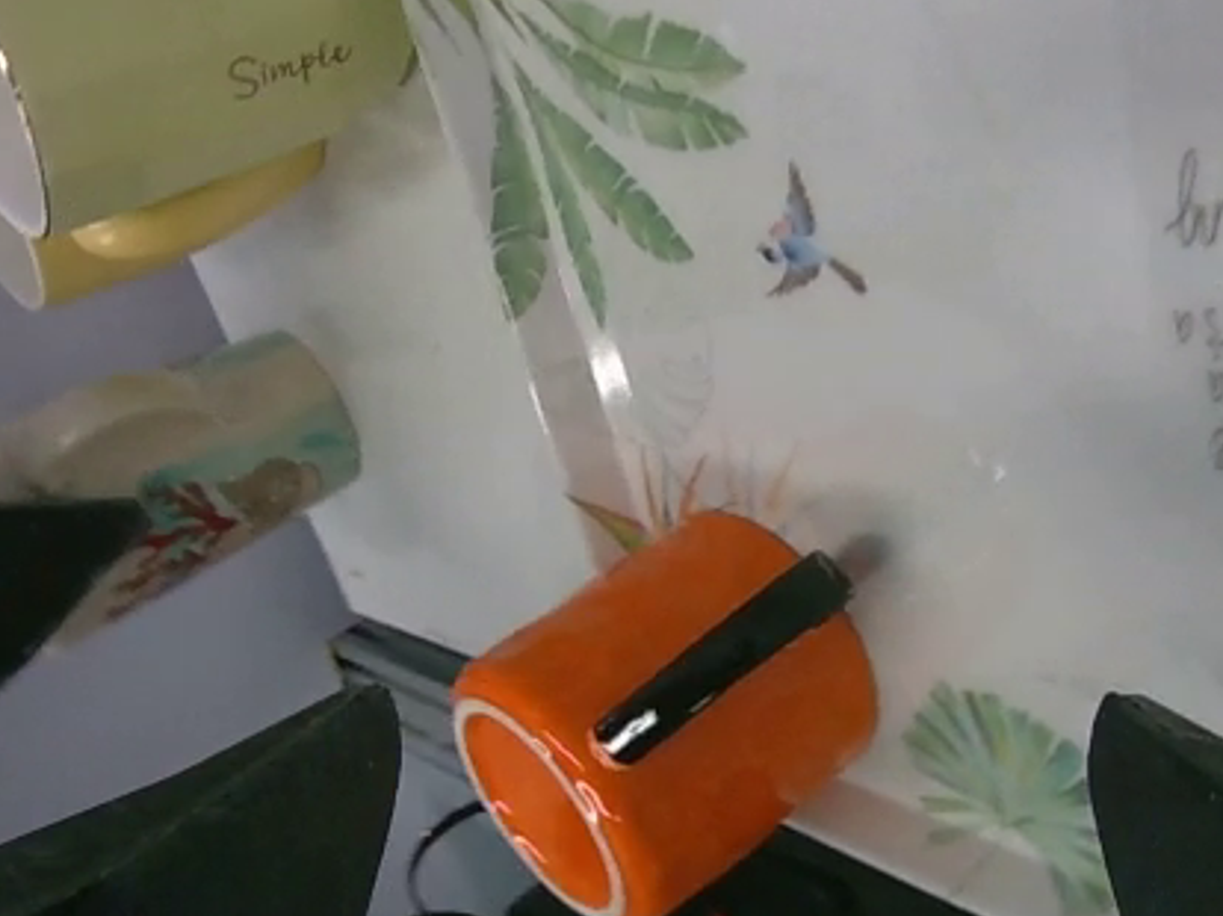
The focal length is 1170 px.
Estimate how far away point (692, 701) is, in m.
0.263
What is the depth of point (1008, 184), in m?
0.216
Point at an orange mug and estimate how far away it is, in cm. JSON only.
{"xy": [651, 725], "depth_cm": 26.1}
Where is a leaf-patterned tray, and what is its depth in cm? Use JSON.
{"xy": [849, 208], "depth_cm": 24.5}
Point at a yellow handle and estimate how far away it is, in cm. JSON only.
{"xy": [187, 223], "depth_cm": 35.5}
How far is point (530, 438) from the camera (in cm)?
38.3
